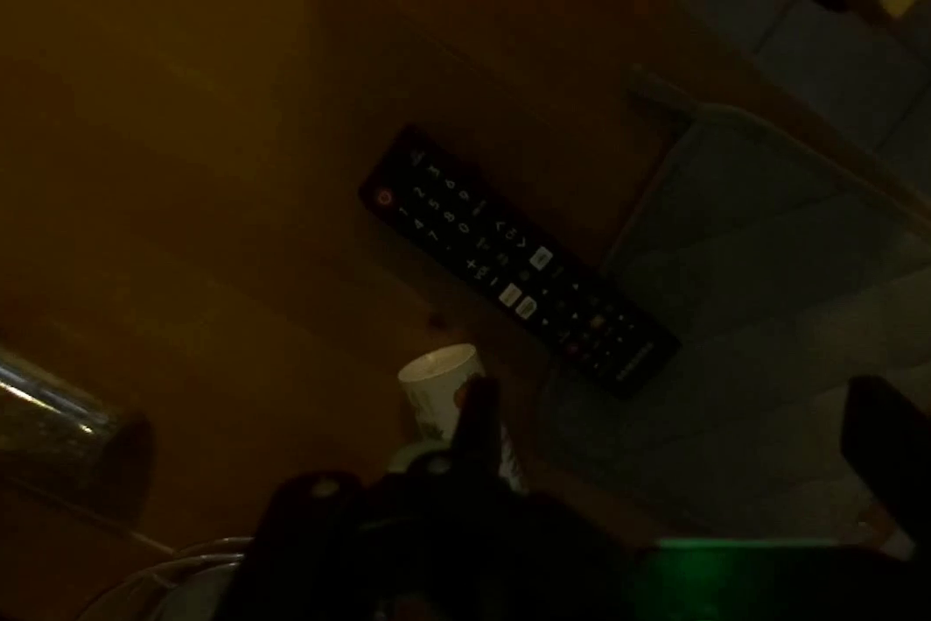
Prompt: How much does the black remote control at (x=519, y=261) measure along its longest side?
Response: That's around 17.3 cm.

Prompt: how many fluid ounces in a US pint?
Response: There are 16 US fluid ounces in a US pint.

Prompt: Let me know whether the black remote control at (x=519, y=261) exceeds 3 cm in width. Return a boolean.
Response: True

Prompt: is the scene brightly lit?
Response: No, it's quite dark.

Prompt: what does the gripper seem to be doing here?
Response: Reaching for a pale cylindrical item

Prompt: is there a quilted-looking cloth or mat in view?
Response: Yes, there's a greyish one on the right side.

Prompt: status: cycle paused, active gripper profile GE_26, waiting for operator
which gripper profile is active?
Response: The active gripper profile is GE_26.

